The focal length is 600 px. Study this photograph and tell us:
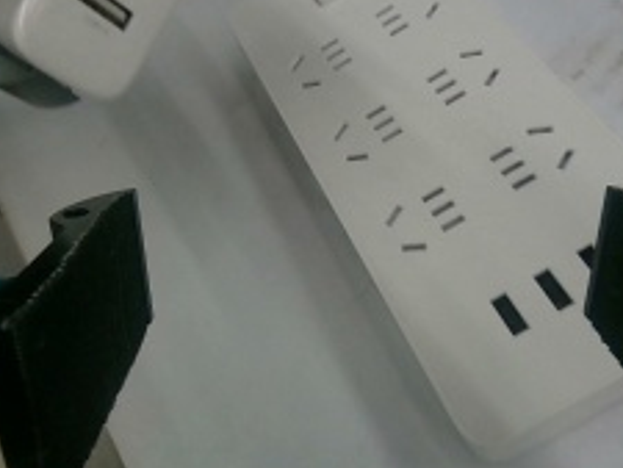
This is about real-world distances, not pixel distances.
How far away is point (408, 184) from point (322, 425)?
0.283ft

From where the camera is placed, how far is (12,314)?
0.071m

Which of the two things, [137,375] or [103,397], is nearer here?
[103,397]

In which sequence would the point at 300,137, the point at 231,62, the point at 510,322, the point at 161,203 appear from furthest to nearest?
the point at 231,62
the point at 161,203
the point at 300,137
the point at 510,322

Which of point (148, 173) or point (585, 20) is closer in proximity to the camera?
point (585, 20)

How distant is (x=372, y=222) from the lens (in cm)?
19.7

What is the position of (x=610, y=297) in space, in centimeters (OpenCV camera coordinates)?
(5.1, 1.1, 10.2)

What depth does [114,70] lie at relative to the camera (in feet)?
0.455

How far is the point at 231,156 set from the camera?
0.896 ft

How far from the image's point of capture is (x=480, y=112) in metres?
0.203

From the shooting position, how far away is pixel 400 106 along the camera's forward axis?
0.708 feet

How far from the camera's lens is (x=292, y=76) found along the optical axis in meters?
0.241

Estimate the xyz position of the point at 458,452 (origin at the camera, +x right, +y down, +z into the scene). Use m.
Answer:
(0.046, 0.068, 0.183)

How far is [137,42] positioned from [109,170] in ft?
0.553

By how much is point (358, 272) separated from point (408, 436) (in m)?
0.062

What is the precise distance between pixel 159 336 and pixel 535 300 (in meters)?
0.146

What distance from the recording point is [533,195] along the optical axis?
0.183 m

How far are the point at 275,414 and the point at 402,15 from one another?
157mm

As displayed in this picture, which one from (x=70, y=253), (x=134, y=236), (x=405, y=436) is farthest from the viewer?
(x=405, y=436)

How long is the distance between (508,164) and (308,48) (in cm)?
9.9

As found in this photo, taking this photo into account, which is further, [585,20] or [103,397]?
[585,20]

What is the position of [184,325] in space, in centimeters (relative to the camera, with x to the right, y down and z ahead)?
(-5.1, 3.7, 24.0)

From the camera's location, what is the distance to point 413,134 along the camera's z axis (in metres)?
0.208
